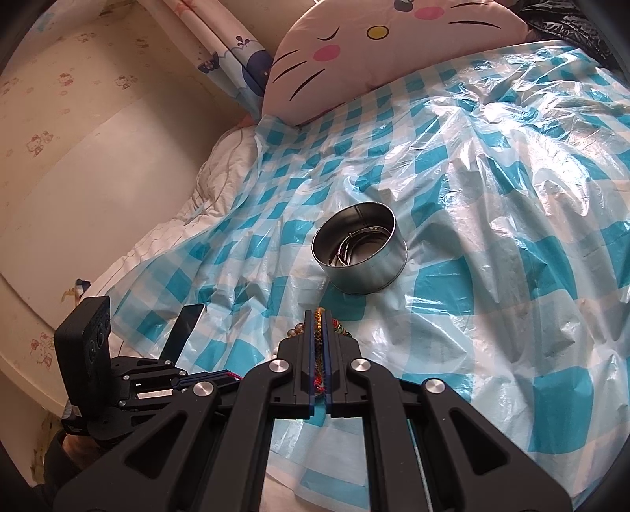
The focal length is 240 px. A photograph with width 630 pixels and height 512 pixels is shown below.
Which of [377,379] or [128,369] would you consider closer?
[377,379]

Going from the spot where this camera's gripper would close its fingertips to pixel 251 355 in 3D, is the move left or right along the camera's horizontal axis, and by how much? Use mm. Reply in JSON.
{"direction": "left", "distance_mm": 74}

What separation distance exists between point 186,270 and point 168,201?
1.763 feet

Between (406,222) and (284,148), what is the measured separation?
0.669 meters

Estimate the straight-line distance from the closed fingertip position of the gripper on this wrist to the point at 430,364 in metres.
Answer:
0.101

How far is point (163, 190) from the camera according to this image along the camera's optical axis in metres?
0.828

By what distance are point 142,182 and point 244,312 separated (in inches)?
31.30

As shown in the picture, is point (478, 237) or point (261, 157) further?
point (261, 157)

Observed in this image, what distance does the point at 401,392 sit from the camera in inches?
2.55

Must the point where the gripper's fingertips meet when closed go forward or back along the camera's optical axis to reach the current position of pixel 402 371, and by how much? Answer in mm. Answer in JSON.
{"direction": "forward", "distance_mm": 35}

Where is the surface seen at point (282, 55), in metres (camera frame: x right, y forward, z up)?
(-0.114, 0.679, 0.759)

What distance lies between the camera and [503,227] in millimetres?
159

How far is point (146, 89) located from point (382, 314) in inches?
52.78

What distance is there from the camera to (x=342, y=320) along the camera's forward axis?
245 millimetres

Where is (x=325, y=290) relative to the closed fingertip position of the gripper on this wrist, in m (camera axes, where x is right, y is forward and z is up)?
(0.013, 0.159, -0.004)

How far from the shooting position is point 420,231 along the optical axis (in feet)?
0.812

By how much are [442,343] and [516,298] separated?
0.068 metres

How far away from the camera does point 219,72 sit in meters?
0.744

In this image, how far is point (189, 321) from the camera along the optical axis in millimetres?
417

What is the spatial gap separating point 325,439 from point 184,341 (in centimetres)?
33.5

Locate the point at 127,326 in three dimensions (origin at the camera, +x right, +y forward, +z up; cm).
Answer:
(-34.8, 34.4, -13.2)

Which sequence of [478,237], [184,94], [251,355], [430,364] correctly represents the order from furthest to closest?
[184,94] > [251,355] > [478,237] > [430,364]

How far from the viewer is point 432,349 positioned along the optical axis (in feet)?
0.529

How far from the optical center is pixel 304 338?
0.100 m

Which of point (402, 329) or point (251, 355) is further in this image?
point (251, 355)

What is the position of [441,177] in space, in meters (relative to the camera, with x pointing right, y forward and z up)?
(0.154, 0.250, 0.095)

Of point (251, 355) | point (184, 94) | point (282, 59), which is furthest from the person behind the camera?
point (184, 94)
